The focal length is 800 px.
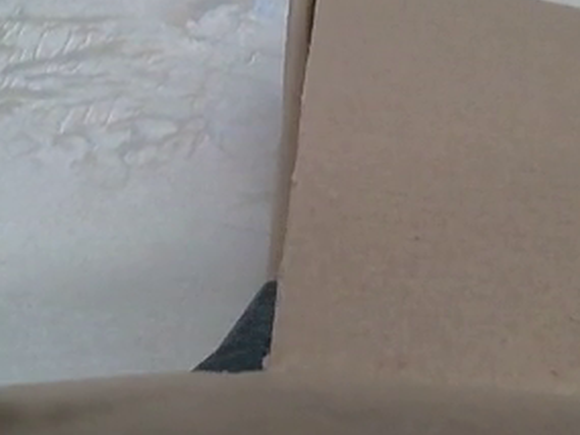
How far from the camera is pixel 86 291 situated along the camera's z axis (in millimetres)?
239

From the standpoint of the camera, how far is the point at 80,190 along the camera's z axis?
9.96 inches

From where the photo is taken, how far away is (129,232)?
0.25 m

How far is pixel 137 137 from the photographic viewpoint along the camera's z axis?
262 mm

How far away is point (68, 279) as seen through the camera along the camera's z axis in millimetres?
240

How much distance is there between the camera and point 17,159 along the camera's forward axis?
10.08 inches

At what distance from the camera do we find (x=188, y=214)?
25.2cm

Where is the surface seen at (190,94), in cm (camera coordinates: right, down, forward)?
(-3.4, -4.2, 27.1)

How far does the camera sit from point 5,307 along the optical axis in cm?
23.5

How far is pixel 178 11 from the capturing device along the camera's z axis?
0.939ft

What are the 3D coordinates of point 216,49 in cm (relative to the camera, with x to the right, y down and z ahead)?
(-2.6, -5.9, 28.0)

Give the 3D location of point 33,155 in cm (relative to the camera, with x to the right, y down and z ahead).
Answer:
(-8.1, -2.0, 25.7)
